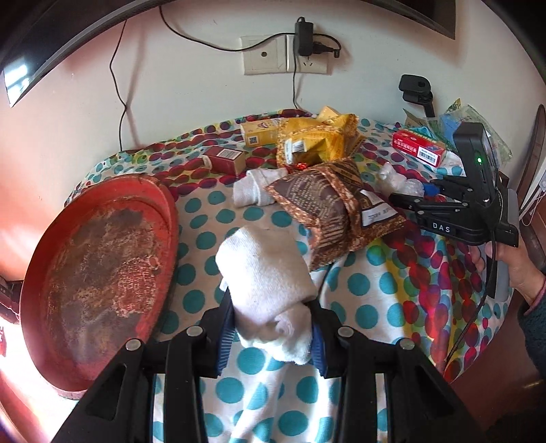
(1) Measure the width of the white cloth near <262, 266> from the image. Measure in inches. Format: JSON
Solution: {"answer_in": 1.6}
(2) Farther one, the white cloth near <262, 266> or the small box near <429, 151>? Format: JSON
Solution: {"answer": "small box"}
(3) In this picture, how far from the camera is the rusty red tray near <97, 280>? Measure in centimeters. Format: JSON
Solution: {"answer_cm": 19.8}
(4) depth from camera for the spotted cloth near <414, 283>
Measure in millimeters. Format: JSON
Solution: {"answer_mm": 187}
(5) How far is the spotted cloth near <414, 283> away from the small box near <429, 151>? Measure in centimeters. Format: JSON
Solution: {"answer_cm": 27.0}
